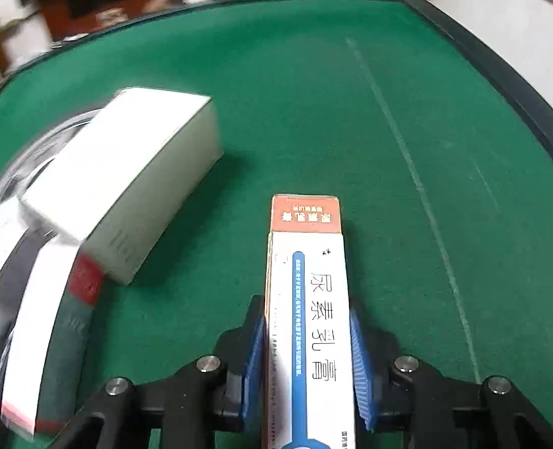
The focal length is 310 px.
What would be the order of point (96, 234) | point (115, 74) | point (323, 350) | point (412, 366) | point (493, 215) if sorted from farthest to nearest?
point (115, 74), point (493, 215), point (96, 234), point (323, 350), point (412, 366)

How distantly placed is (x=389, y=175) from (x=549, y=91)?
111.4 cm

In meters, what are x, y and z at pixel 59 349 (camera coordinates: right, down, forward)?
(-0.100, 0.055, 0.109)

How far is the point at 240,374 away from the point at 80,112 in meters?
0.314

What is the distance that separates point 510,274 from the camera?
129 mm

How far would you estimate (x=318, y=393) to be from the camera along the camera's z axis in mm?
89

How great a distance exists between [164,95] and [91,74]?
0.270 metres

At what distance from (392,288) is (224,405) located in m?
0.095

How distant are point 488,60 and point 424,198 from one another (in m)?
0.253

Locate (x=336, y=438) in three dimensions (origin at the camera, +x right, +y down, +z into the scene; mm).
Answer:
(17, 66, 79)

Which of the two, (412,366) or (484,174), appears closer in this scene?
(412,366)

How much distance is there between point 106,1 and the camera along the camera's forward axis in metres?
1.545

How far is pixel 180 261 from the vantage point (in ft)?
0.507

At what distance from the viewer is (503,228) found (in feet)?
0.476

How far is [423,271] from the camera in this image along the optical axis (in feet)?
0.451

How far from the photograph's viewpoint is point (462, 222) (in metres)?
0.151

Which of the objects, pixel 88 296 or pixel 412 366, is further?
pixel 88 296

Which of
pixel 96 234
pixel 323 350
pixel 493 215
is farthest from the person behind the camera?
pixel 493 215

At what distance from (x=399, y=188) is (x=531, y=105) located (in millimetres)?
195

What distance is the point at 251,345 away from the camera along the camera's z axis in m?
0.089

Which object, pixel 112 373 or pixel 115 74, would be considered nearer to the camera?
pixel 112 373

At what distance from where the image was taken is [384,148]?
18.9 cm

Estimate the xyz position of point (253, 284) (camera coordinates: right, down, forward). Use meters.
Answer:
(-0.011, 0.028, 0.143)
